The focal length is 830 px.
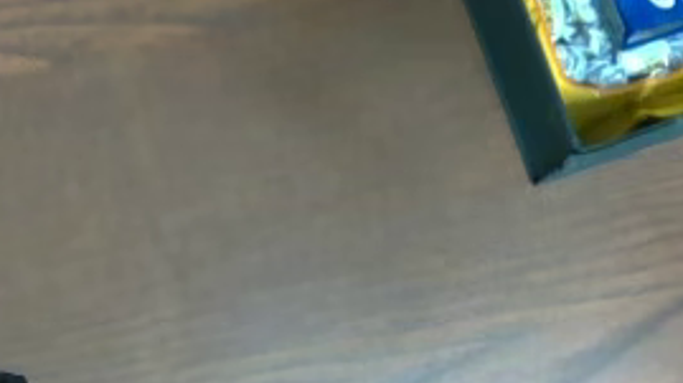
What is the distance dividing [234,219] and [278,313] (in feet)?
0.16

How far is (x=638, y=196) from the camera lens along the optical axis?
38.7cm

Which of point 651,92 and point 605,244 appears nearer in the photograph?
point 651,92

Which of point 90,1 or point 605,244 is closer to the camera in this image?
point 605,244

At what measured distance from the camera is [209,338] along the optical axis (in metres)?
0.39

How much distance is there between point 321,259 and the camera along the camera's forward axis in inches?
15.41

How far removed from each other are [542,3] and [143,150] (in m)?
0.20

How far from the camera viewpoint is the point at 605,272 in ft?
1.26

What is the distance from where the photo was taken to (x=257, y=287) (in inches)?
15.41

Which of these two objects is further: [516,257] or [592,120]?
[516,257]

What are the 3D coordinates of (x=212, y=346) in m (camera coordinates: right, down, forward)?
(-0.058, 0.070, 0.390)

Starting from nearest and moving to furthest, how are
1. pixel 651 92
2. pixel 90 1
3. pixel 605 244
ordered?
pixel 651 92 < pixel 605 244 < pixel 90 1

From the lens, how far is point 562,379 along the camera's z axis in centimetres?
37.9

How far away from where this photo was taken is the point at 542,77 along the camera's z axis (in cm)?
32.0

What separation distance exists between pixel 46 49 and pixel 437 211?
0.21m

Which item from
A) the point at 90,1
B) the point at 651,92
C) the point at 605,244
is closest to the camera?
the point at 651,92

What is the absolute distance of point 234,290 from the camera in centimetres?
39.2

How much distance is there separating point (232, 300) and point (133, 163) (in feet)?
0.27

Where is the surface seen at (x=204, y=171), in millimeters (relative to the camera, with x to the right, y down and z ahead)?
(-64, -10, 399)

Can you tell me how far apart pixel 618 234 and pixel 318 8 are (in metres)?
0.18

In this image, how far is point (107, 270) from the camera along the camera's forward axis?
1.300 feet

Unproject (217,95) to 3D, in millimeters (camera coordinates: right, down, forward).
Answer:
(-59, -47, 403)

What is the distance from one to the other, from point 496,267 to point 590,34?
116 mm
